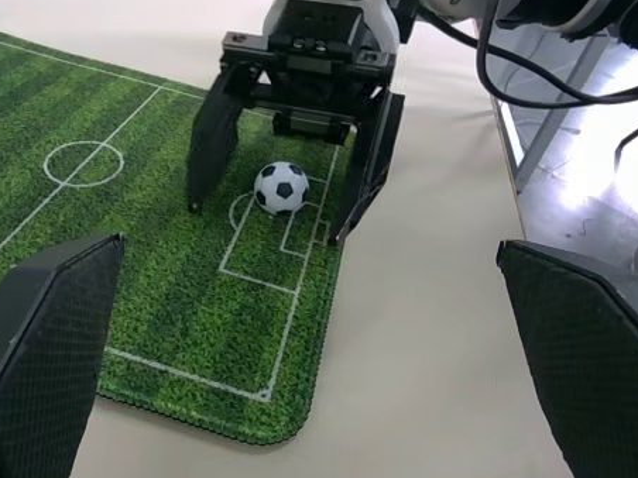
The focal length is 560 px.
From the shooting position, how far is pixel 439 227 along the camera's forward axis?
0.843 feet

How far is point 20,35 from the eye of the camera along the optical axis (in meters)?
0.319

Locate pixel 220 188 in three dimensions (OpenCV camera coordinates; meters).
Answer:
(-0.043, -0.022, 0.241)

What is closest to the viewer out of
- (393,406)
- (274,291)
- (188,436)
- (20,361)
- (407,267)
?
(20,361)

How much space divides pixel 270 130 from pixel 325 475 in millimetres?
182

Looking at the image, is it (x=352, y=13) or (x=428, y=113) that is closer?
(x=352, y=13)

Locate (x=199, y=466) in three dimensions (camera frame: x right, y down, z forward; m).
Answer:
(-0.032, 0.061, 0.148)

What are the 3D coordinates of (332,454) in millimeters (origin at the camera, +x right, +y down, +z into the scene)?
(4, 61, 159)

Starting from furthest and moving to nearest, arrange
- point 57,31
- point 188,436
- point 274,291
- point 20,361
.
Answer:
point 57,31 → point 274,291 → point 188,436 → point 20,361

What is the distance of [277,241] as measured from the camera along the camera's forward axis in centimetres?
22.1

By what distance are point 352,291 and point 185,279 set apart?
6.3 centimetres

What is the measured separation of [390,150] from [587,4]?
15.8cm

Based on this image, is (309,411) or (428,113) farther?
(428,113)

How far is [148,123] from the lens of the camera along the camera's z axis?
27.0 centimetres

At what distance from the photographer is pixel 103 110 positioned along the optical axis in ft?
0.888

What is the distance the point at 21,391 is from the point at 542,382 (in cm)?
7.5

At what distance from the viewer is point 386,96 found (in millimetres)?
239

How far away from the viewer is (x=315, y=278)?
210 millimetres

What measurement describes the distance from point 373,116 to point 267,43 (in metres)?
0.056

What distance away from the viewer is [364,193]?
0.220 meters

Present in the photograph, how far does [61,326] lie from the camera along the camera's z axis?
71mm

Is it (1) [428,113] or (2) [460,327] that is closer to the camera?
(2) [460,327]

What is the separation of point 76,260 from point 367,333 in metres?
0.134
